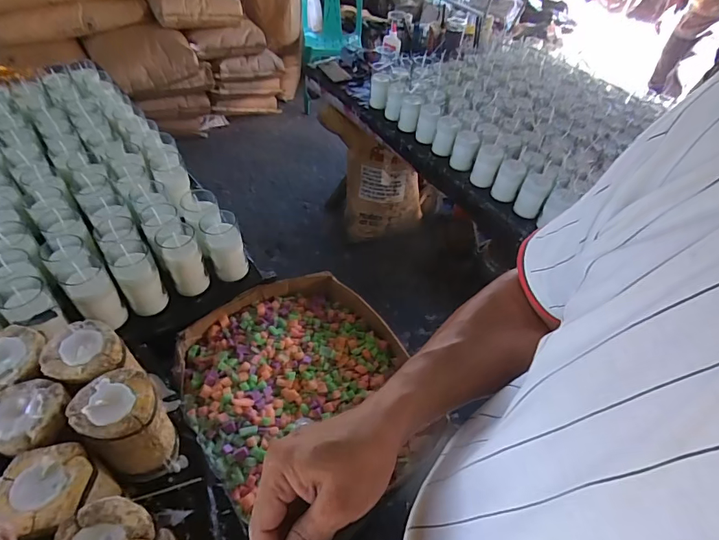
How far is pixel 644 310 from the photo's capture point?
0.209 meters

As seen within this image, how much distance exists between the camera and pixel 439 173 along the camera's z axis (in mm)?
1227

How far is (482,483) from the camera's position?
272 millimetres

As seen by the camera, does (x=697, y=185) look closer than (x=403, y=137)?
Yes

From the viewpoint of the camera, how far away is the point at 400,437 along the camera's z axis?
1.027 ft

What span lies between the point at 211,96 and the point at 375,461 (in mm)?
2324

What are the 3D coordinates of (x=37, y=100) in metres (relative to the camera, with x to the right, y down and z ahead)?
(-0.757, -0.397, 0.990)

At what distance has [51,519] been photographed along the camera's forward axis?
43.9cm

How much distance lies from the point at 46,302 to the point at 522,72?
61.08 inches

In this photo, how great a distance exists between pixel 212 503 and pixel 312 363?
29.8 centimetres

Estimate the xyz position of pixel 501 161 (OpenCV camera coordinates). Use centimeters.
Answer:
(37.6, -28.8, 111.1)

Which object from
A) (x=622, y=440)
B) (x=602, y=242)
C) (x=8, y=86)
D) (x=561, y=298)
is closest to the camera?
(x=622, y=440)

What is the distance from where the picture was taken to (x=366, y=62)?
63.13 inches

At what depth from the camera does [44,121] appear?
0.951 m

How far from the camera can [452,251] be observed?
1865mm

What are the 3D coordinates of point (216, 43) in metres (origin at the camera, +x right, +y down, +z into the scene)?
(-0.709, -1.123, 2.086)

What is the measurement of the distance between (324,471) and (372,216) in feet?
5.178

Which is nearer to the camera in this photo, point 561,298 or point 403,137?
point 561,298

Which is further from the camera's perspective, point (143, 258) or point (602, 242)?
point (143, 258)

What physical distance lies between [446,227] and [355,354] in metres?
1.128

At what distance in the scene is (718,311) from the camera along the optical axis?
177 mm

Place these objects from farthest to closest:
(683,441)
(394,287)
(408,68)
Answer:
(394,287) → (408,68) → (683,441)

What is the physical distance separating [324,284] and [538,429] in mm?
701
